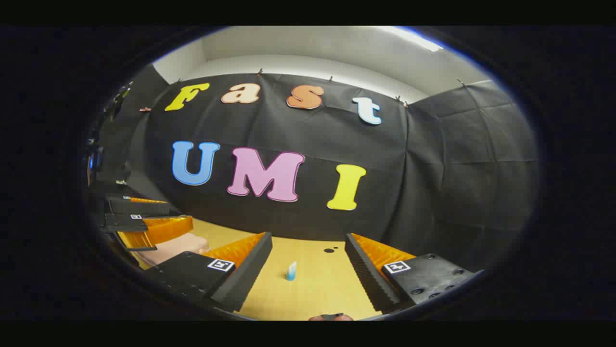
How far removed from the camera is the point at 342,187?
760 millimetres

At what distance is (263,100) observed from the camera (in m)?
0.667

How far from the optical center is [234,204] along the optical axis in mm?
719

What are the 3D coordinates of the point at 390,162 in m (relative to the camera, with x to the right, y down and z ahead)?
(0.498, -0.158, 0.770)

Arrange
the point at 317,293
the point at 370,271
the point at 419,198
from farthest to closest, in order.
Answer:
the point at 419,198 > the point at 317,293 > the point at 370,271

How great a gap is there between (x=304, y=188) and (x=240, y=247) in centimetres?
64.2

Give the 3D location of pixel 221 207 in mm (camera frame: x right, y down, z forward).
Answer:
(-498, 148, 715)

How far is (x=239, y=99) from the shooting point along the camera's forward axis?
0.655 metres

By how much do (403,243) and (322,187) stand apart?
2.144ft

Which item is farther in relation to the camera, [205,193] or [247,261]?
[205,193]

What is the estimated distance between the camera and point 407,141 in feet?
2.507

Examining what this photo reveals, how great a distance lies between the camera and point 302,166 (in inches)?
28.77

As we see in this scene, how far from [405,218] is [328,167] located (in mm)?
593

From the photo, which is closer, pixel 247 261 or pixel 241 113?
pixel 247 261

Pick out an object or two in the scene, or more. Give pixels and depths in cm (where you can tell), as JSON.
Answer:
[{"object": "blue tube", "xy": [290, 271], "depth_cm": 41.5}, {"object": "pink suitcase", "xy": [180, 246]}]

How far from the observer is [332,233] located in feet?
2.593

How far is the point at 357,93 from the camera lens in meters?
0.721

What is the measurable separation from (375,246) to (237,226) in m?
0.818
